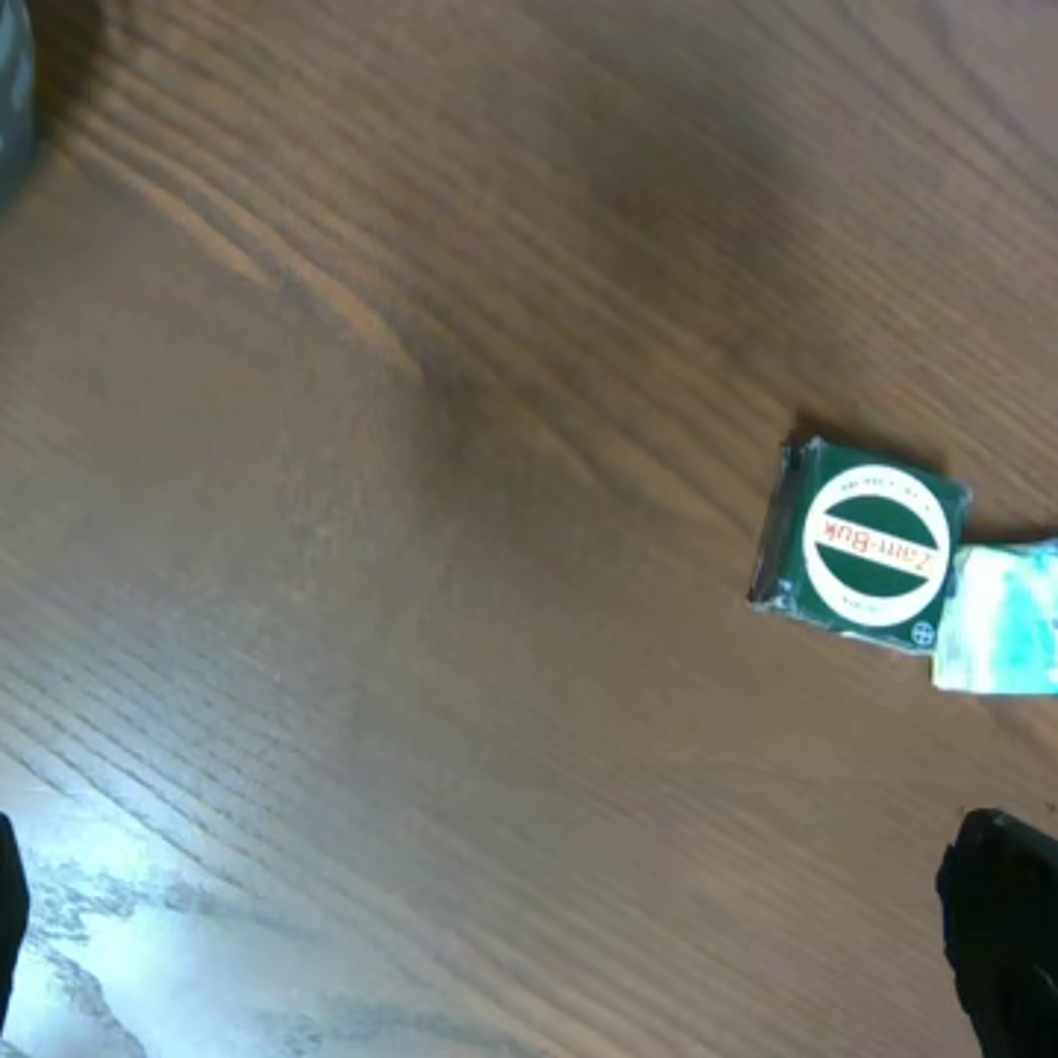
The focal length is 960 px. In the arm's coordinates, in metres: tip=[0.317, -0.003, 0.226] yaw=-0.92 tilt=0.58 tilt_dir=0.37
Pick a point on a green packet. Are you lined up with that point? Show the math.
Green packet: pixel (862, 530)
Spot straight below the gripper: (350, 698)
Error right in the image ≈ 0.173 m
Error up in the image ≈ 0.059 m
Image right, in the arm's axes = (cos(yaw), sin(yaw)) = (cos(-0.92), sin(-0.92)) = (0.606, -0.796)
Image up, in the arm's axes = (-sin(yaw), cos(yaw)) = (0.796, 0.606)
Move = error right × image right + error up × image up = 0.173 × (0.606, -0.796) + 0.059 × (0.796, 0.606) = (0.152, -0.102) m
Goal = tip + move = (0.317, -0.003) + (0.152, -0.102) = (0.469, -0.105) m
Distance to move = √(0.152² + (-0.102)²) = 0.183 m
Lined up (within 0.02 m)? 0.183 ≥ 0.02, so no
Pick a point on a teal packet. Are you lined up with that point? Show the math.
Teal packet: pixel (1044, 633)
Spot straight below the gripper: (350, 698)
Error right in the image ≈ 0.239 m
Error up in the image ≈ 0.024 m
Image right, in the arm's axes = (cos(yaw), sin(yaw)) = (cos(-0.92), sin(-0.92)) = (0.606, -0.796)
Image up, in the arm's axes = (-sin(yaw), cos(yaw)) = (0.796, 0.606)
Move = error right × image right + error up × image up = 0.239 × (0.606, -0.796) + 0.024 × (0.796, 0.606) = (0.164, -0.176) m
Goal = tip + move = (0.317, -0.003) + (0.164, -0.176) = (0.481, -0.179) m
Distance to move = √(0.164² + (-0.176)²) = 0.241 m
Lined up (within 0.02 m)? 0.241 ≥ 0.02, so no
